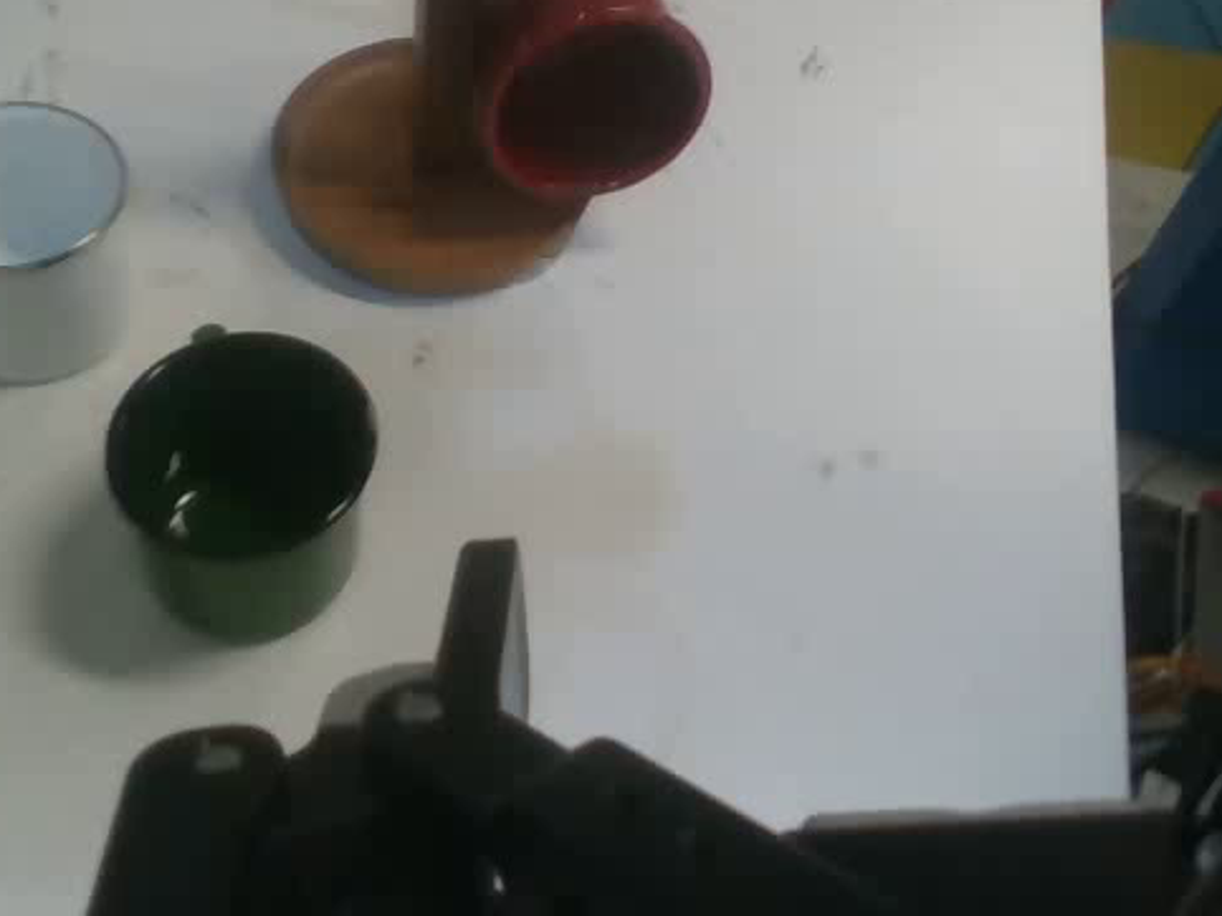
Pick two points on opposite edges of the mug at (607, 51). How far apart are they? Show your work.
Physical size ~ 9.1 cm
Edge pixels: (483, 42), (706, 59)
Size in pixels = sqrt((706 - 483)**2 + (59 - 42)**2) = 224 px
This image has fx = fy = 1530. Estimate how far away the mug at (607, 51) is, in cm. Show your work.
Distance = focal length * physical size / size in pixels = 1530 * 9.1 / 224 = 62.2 cm
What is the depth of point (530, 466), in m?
0.630
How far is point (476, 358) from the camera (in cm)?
66.1
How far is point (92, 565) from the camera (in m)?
0.580
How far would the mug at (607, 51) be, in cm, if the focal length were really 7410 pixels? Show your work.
Distance = focal length * physical size / size in pixels = 7410 * 9.1 / 224 = 301.0 cm
